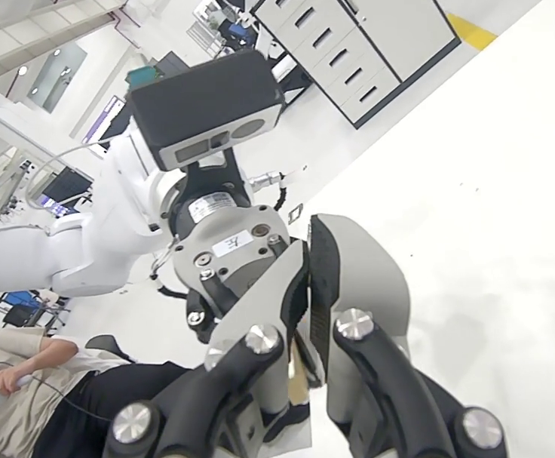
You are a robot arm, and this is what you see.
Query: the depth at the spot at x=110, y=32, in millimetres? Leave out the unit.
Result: 5936
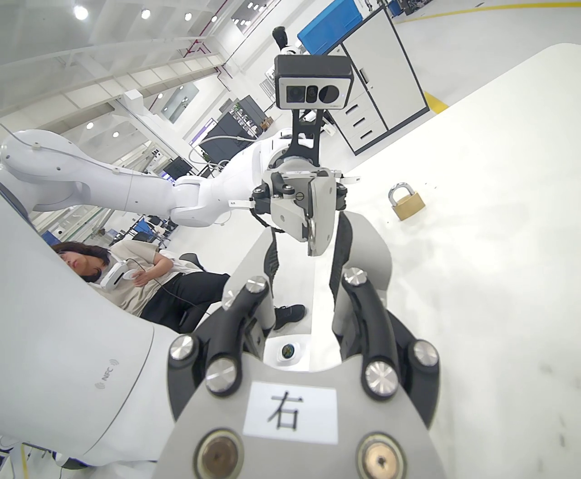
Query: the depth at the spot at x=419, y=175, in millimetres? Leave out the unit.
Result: 398
